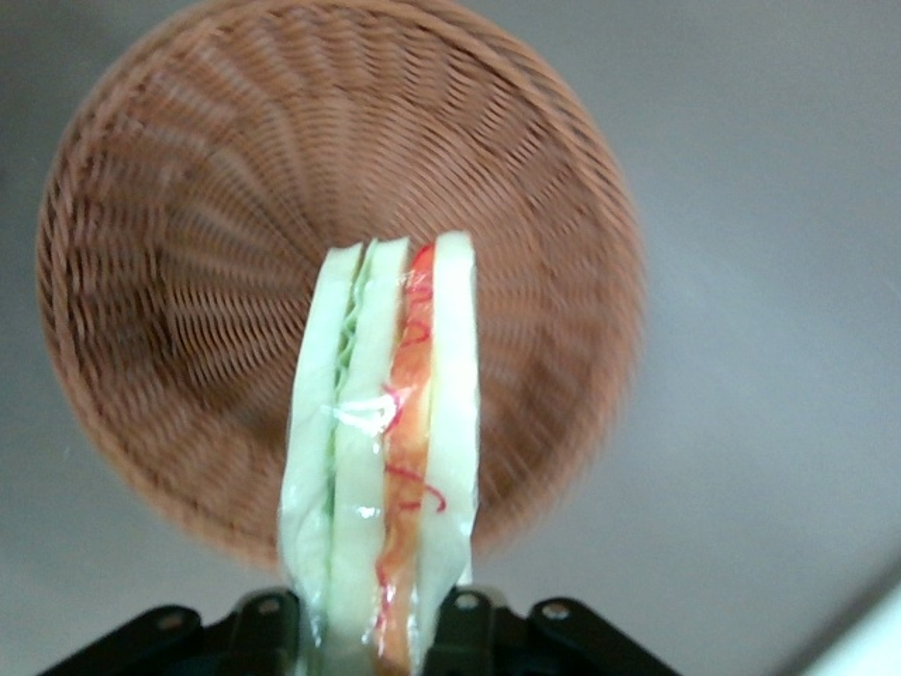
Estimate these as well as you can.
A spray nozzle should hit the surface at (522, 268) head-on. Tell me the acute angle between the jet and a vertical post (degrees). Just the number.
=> 2
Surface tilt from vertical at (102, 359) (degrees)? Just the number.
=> 36
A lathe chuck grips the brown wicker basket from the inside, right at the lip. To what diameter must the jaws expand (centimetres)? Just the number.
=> 27.2
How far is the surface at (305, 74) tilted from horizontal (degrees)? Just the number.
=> 56
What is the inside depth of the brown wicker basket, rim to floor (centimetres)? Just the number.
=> 4.4
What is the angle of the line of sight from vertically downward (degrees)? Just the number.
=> 11
